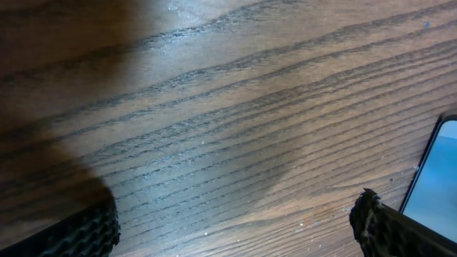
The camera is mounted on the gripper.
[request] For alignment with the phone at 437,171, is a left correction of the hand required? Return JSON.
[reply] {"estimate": false}
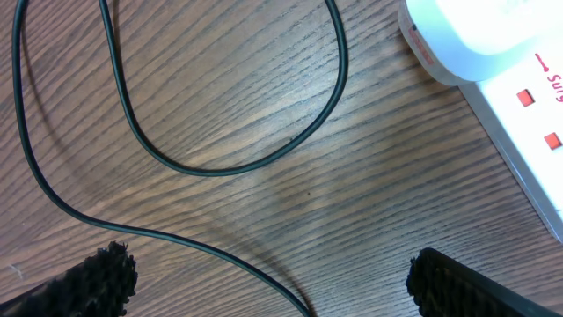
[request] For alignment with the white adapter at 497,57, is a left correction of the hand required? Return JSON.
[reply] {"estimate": false}
